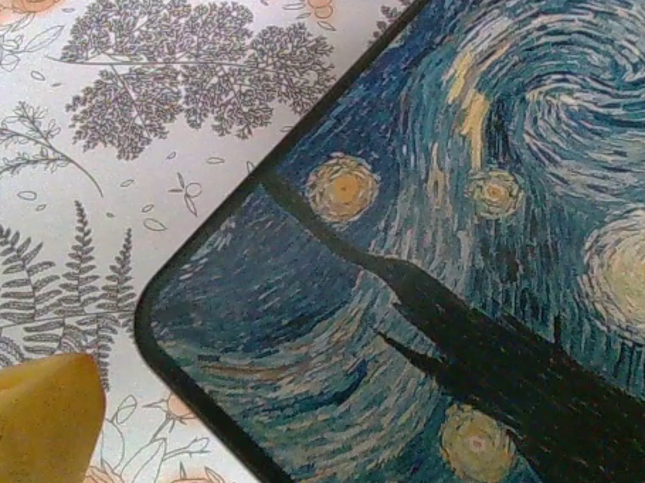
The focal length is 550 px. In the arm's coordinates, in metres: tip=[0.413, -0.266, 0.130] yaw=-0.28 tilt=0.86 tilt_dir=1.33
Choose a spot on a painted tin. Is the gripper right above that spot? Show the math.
Painted tin: pixel (546, 190)
Going straight down, the gripper lands at: (381, 383)
Offset right in the image: about 0.040 m
Offset up in the image: about 0.042 m
Image right, in the arm's axes = (cos(yaw), sin(yaw)) = (cos(-0.28), sin(-0.28)) = (0.961, -0.276)
Image up, in the arm's axes = (-sin(yaw), cos(yaw)) = (0.276, 0.961)
Move = offset right * image right + offset up * image up = 0.040 * (0.961, -0.276) + 0.042 * (0.276, 0.961) = (0.050, 0.029) m
Goal = tip + move = (0.413, -0.266) + (0.050, 0.029) = (0.463, -0.237) m
Length of the move = sqrt(0.050^2 + 0.029^2) = 0.058 m
Lined up (within 0.02 m)? 0.058 >= 0.02, so no
